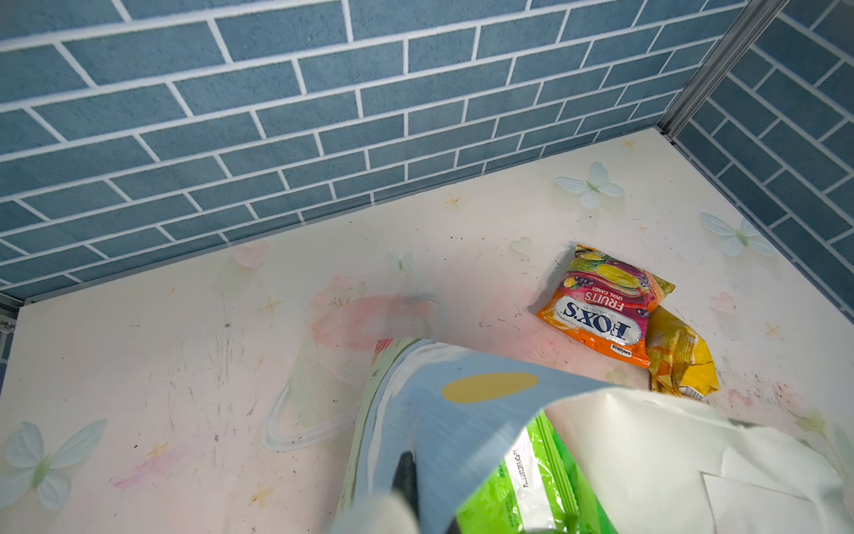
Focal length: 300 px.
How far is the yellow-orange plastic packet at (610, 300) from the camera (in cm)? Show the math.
True size ≈ 12.3 cm
Edges: (590, 347), (626, 263)
Apparent size = √((626 - 590)² + (347 - 263)²) = 91 px
Depth = focal length · true size / apparent size = 300 · 12.3 / 91 = 40.5 cm
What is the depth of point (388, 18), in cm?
32.0
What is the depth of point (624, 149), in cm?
57.9
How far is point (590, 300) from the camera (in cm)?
39.2
